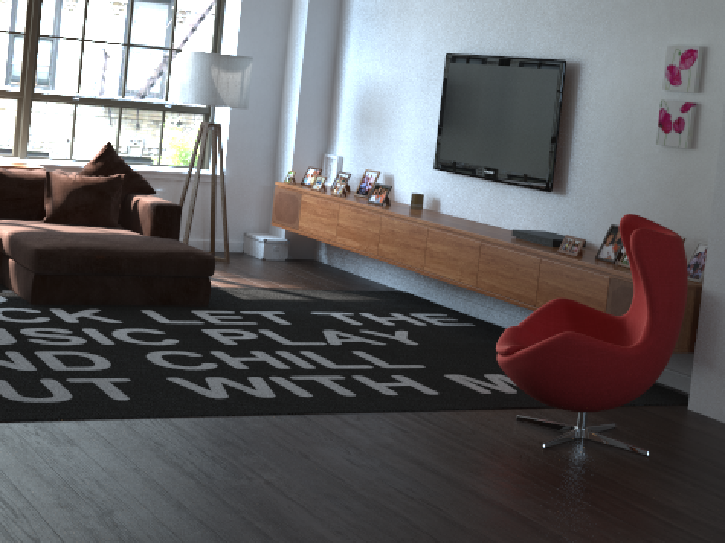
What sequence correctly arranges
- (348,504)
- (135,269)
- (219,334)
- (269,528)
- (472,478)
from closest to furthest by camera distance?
(269,528)
(348,504)
(472,478)
(219,334)
(135,269)

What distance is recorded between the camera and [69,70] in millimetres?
10404

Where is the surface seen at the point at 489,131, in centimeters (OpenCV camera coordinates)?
(83, -92, 887)

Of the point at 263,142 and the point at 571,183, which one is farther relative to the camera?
the point at 263,142

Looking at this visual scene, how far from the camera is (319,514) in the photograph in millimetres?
4699

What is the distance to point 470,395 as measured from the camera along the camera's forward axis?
22.1 ft

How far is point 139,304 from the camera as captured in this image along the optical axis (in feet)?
26.7

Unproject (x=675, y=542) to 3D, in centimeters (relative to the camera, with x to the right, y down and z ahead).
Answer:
(109, 94, 484)

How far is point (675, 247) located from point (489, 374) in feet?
5.58

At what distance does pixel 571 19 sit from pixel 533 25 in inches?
15.0

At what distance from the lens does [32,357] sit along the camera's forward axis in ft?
21.3

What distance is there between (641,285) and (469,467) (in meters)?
1.36

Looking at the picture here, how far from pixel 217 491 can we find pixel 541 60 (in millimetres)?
4470

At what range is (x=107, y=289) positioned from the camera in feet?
26.3

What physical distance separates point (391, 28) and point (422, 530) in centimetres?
607

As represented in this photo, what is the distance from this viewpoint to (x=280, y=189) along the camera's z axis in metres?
10.6

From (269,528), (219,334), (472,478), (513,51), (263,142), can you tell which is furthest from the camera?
(263,142)

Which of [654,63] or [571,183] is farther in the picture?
[571,183]

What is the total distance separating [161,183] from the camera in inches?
417

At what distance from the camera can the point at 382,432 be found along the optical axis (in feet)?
19.3

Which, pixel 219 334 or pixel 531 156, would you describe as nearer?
pixel 219 334

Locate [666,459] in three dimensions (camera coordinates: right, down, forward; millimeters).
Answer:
(1303, 803, 5947)

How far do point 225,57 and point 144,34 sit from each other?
1.03 metres
